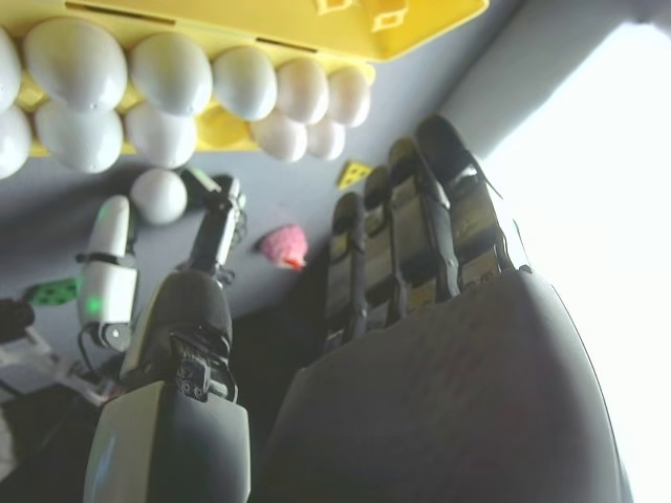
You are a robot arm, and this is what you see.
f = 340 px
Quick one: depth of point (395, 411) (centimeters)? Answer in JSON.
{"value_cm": 6.6}
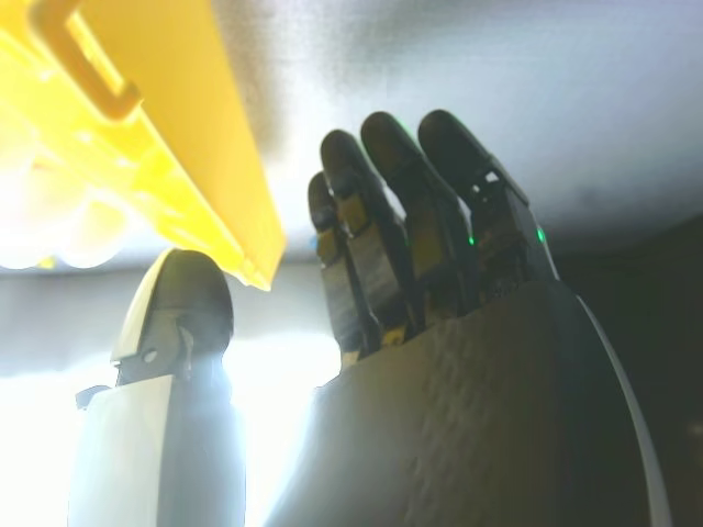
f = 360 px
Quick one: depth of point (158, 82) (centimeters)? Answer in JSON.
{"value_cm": 8.1}
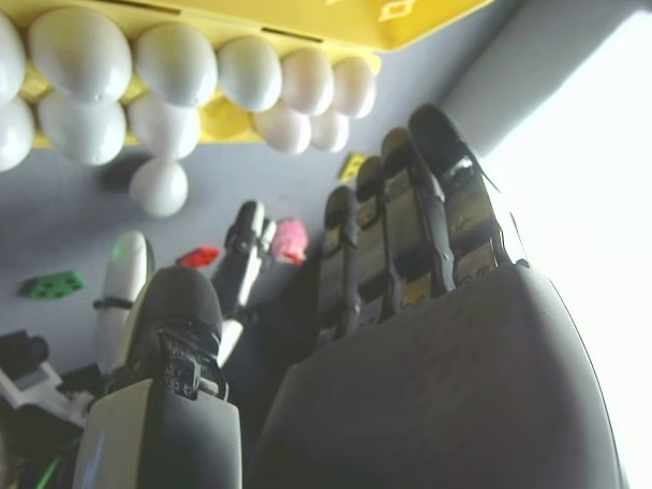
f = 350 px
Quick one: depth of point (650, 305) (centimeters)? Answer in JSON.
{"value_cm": 34.2}
